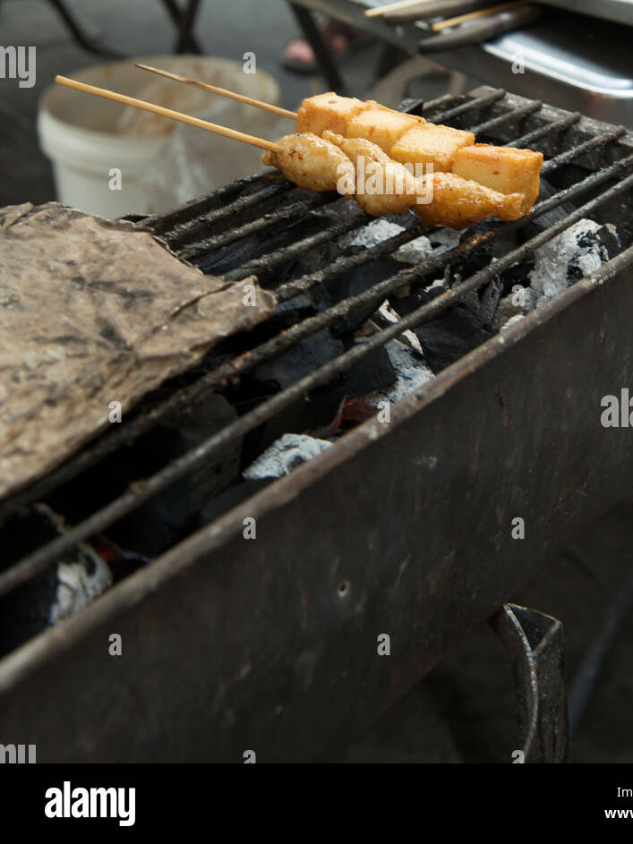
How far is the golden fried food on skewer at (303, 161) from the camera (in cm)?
141.0
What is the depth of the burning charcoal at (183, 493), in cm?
122.8
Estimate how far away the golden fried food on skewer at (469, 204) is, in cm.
138.3
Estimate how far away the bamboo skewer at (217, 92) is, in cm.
142.8
